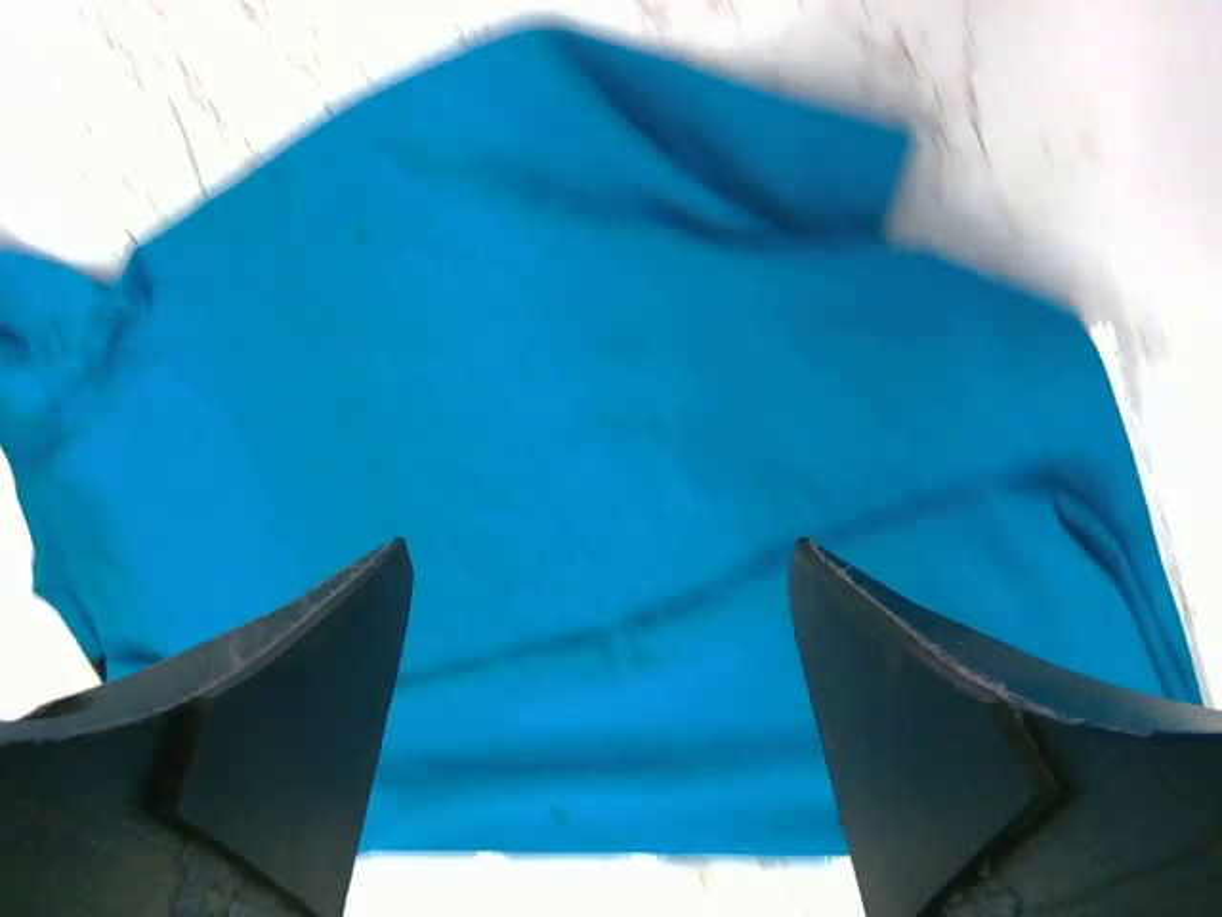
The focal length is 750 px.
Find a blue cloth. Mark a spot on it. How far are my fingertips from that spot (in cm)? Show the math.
Where the fingertips would meet: at (597, 564), depth ~ 14.9 cm
Blue cloth: at (566, 319), depth ~ 27.6 cm
Ahead = object depth - fingertip depth = 27.6 - 14.9 = 12.7 cm
Right of the fingertips ~ -1.3 cm
Down from the fingertips ~ -7.2 cm
Total distance = sqrt(ahead**2 + right**2 + down**2) = sqrt(12.7**2 + (-1.3)**2 + (-7.2)**2) = 14.7 cm
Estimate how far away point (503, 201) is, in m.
0.28
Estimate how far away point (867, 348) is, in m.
0.23
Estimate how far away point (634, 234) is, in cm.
25.4
